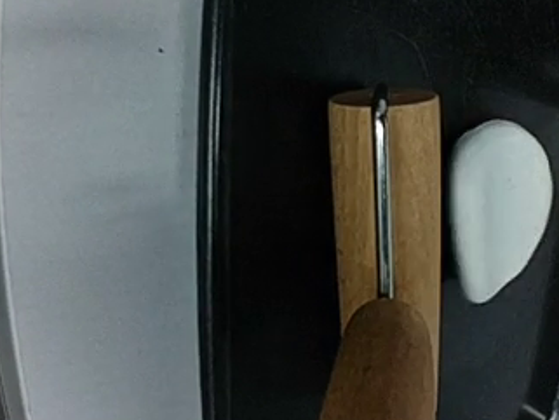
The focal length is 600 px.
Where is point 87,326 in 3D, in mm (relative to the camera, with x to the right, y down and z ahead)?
(-49, 29, 145)

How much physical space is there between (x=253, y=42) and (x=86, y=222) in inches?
2.42

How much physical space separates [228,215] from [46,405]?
0.070 metres

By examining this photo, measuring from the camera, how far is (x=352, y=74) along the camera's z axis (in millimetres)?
171

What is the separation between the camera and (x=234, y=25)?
146 millimetres

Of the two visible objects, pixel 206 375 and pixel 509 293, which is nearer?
pixel 206 375

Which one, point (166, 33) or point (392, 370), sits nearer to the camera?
point (392, 370)

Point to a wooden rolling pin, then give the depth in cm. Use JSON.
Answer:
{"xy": [383, 206], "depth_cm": 14.5}

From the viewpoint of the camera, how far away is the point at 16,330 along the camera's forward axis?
0.440ft

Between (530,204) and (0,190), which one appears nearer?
(0,190)

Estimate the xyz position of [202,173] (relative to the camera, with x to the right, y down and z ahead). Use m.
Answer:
(-0.018, -0.009, 0.143)

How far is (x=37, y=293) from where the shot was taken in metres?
0.136

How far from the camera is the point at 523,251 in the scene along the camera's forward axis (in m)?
0.212

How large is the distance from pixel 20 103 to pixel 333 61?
0.283 feet

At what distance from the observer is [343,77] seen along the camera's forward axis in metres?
0.170

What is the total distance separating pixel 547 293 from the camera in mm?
267

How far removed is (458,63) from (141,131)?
0.113m

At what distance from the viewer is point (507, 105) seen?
215mm
